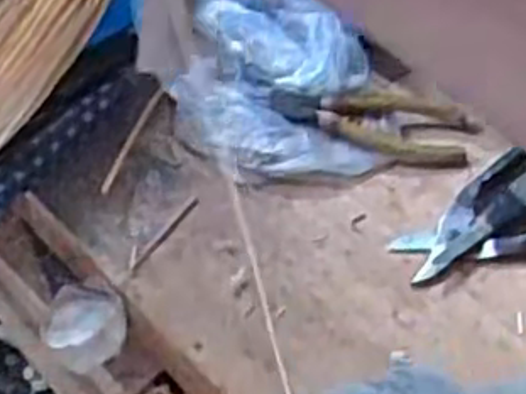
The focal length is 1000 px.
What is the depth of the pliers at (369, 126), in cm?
74.7
